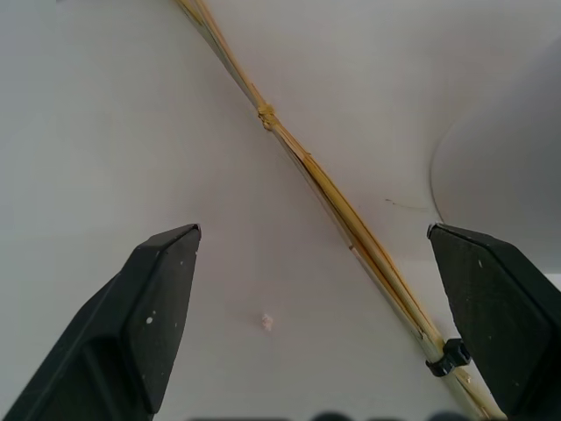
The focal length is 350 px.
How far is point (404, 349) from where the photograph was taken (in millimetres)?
134

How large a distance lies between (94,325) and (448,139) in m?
0.150

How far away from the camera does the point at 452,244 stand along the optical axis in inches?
3.48

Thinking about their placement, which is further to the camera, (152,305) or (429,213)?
(429,213)

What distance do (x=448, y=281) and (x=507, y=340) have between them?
0.99 inches

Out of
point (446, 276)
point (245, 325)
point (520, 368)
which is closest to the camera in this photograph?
point (520, 368)

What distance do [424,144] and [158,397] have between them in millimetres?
145

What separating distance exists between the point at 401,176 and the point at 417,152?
15 millimetres

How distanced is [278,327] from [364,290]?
0.037 m

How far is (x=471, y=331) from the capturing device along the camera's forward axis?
7.9cm

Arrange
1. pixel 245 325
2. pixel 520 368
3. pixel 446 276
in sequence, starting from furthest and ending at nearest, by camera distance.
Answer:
pixel 245 325
pixel 446 276
pixel 520 368

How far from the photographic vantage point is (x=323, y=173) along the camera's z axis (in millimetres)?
146

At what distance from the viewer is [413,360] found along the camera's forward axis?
0.134m

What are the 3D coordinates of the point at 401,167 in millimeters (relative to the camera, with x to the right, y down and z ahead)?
(54, -20, 154)

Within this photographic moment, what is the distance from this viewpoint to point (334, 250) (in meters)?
0.140

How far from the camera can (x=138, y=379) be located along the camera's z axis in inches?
2.46

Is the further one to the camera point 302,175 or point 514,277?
point 302,175

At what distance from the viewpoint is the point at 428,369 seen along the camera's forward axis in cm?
13.4

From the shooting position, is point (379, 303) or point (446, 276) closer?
point (446, 276)

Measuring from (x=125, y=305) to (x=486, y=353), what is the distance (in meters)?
0.074

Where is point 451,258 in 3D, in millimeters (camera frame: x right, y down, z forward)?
(45, 12, 89)

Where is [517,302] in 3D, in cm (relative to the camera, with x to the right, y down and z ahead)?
(4.5, 1.7, 6.4)

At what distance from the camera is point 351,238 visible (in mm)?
143
